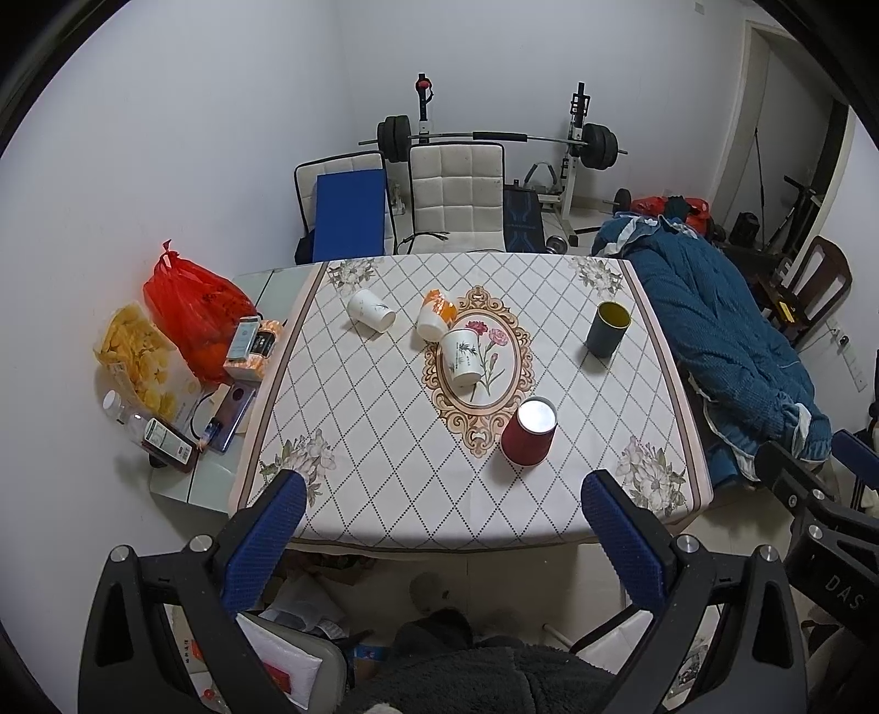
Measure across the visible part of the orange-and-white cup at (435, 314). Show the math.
Real span ≈ 9.1 cm
Endpoints: (422, 338), (445, 298)
Span in the image = √((445 - 422)² + (338 - 298)²) = 46 px
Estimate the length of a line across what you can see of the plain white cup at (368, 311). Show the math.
Real span ≈ 10.2 cm
Endpoints: (351, 297), (388, 328)
Span in the image = √((388 - 351)² + (328 - 297)²) = 48 px
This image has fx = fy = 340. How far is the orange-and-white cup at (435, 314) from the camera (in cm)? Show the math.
Depth = focal length × real span / span in the image = 340 × 9.1 / 46 = 67.3 cm
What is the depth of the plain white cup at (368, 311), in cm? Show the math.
Depth = focal length × real span / span in the image = 340 × 10.2 / 48 = 72.2 cm
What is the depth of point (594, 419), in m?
0.562
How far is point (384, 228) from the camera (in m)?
1.316
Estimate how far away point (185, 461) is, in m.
0.511
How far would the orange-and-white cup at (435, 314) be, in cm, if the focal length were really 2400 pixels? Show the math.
Depth = focal length × real span / span in the image = 2400 × 9.1 / 46 = 474.8 cm
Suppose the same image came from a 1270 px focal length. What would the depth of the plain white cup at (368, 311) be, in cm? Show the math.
Depth = focal length × real span / span in the image = 1270 × 10.2 / 48 = 269.9 cm
